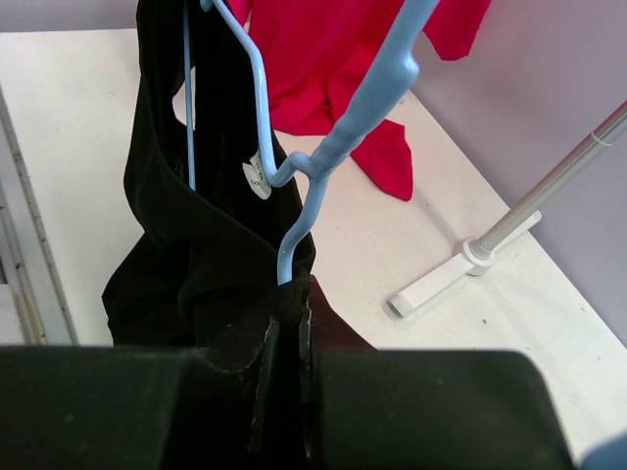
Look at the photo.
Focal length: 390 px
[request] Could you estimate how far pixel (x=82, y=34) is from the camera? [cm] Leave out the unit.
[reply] 62.3
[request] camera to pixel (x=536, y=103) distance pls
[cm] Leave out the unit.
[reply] 62.4
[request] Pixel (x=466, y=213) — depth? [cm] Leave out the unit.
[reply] 66.0
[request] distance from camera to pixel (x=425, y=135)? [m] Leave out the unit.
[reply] 0.743
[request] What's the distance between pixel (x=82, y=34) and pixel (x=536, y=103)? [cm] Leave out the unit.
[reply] 75.4
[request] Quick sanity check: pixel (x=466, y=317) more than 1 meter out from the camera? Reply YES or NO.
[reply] NO
